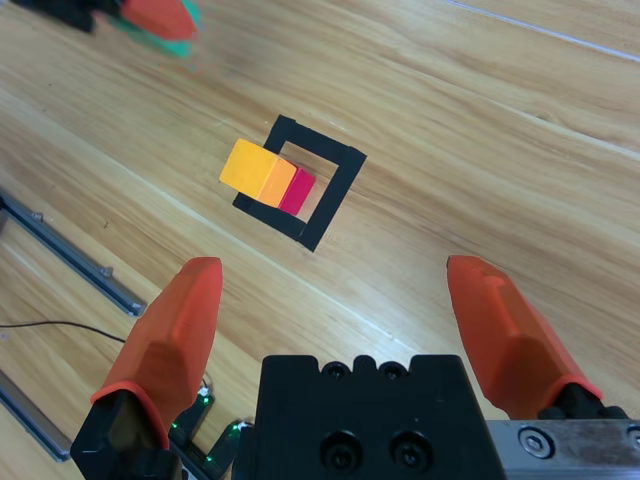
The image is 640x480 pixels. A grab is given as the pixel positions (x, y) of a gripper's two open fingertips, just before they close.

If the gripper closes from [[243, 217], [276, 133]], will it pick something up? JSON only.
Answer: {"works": true}

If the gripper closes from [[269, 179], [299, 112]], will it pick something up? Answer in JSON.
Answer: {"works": false, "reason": "finger_hits_object"}

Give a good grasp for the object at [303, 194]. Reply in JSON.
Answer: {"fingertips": [[249, 209], [281, 145]]}

